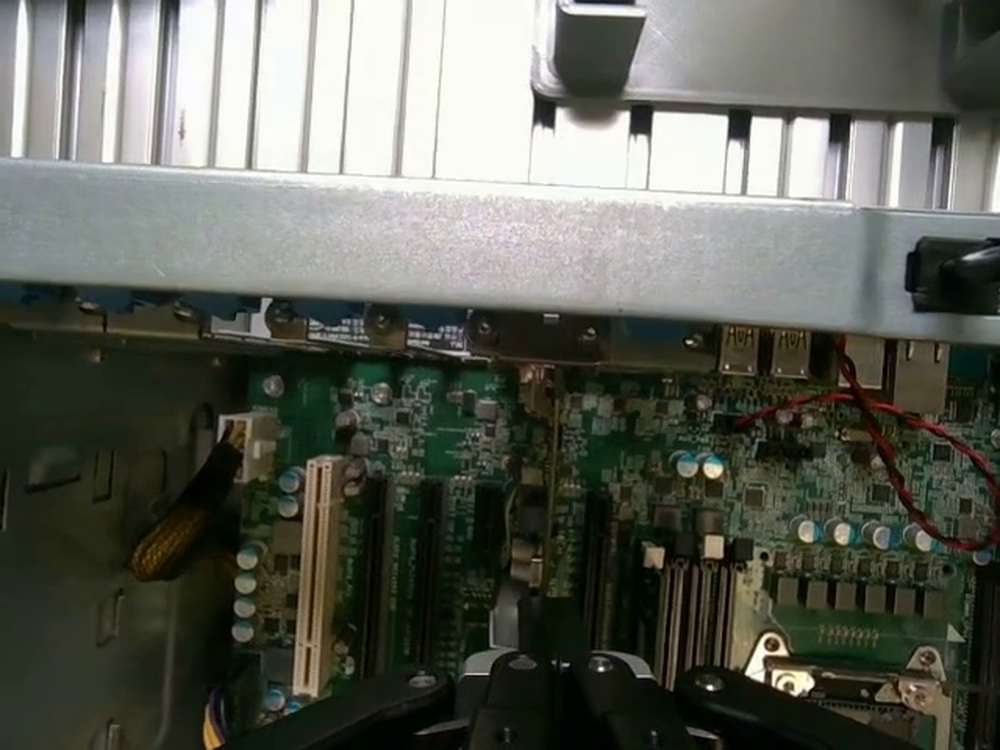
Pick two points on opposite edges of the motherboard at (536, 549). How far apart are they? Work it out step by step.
Physical size ≈ 27.4 cm
Endpoints: (245, 541), (988, 563)
Size in the image = √((988 − 245)² + (563 − 541)²) = 743 px
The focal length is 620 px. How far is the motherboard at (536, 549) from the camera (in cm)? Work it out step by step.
Depth = focal length × physical size / size in the image = 620 × 27.4 / 743 = 22.9 cm
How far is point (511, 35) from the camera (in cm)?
25.1
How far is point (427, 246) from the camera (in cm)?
8.0
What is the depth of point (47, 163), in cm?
8.2
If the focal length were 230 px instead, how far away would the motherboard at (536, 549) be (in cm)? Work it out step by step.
Depth = focal length × physical size / size in the image = 230 × 27.4 / 743 = 8.5 cm
